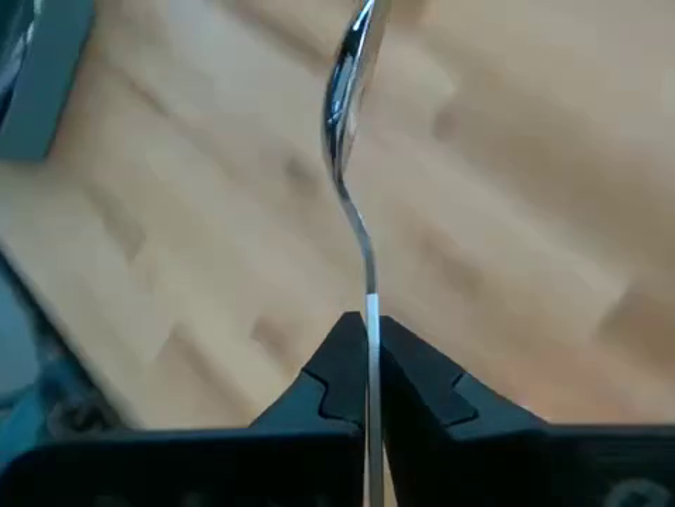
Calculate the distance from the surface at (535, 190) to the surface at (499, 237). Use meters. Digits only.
0.03
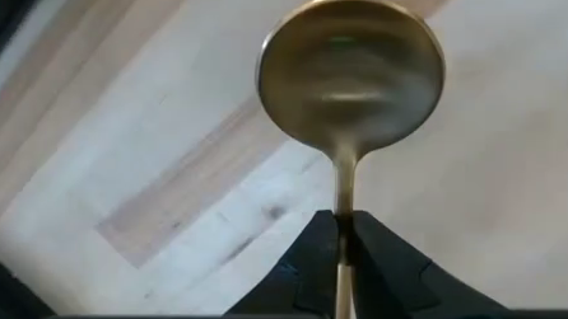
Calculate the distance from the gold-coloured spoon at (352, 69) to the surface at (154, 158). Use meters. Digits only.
0.08
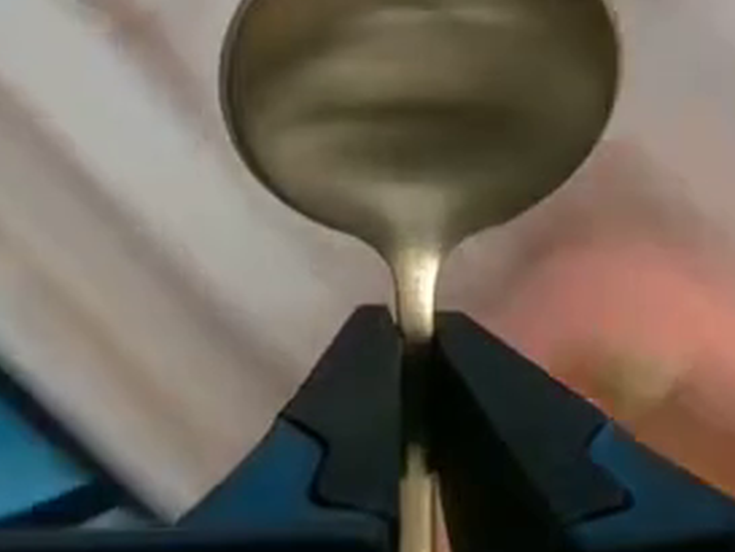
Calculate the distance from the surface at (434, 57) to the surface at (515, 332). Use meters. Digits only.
0.18
